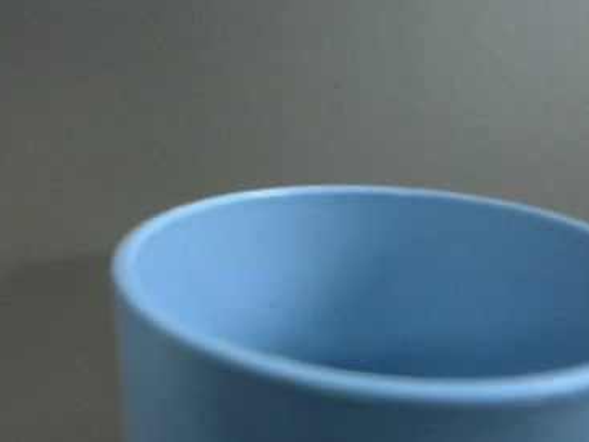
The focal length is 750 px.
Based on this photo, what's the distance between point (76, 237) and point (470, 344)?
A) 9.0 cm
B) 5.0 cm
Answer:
A
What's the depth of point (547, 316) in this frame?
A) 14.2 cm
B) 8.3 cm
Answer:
A
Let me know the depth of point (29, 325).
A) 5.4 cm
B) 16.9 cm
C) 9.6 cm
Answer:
B
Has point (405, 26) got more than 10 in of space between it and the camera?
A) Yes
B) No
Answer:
B
